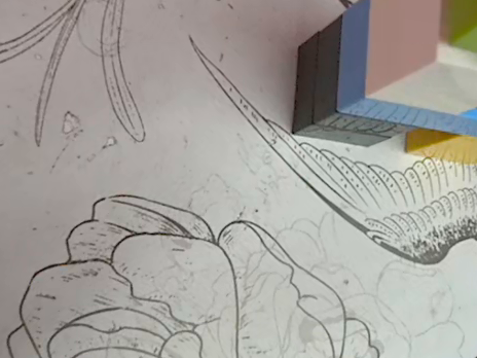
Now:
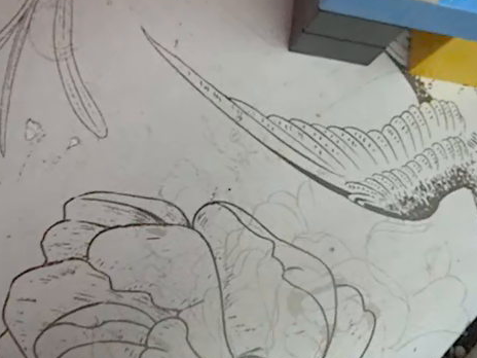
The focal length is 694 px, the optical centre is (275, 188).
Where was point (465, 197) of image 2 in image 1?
[472, 247]
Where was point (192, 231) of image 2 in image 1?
[217, 248]
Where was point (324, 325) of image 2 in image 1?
[331, 356]
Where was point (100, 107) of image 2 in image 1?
[140, 110]
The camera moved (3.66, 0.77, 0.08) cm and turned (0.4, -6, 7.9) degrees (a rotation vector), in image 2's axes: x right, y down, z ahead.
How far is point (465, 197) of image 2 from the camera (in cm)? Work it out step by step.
Same point in image 1: (472, 247)
Lens distortion: small
Without the rotation = (472, 247) rotated by (-0.4, 6, -7.9) degrees = (560, 220)
Disparity in x = 560 - 465 = 95 px
Pixels from centre = 560 - 275 = 285 px
Depth = (focal length * move right - pixels from centre * move ahead) / disparity = (694 * 3.66 - 285 * 0.08) / 95 = (2540.04 - 22.8) / 95 = 2517.24 / 95 = 26.5 cm
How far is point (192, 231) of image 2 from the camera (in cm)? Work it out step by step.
Same point in image 1: (217, 248)
Lens distortion: small
Without the rotation = (217, 248) rotated by (-0.4, 6, -7.9) degrees = (299, 255)
Disparity in x = 299 - 192 = 107 px
Pixels from centre = 299 - 275 = 24 px
Depth = (focal length * move right - pixels from centre * move ahead) / disparity = (694 * 3.66 - 24 * 0.08) / 107 = (2540.04 - 1.92) / 107 = 2538.12 / 107 = 23.7 cm
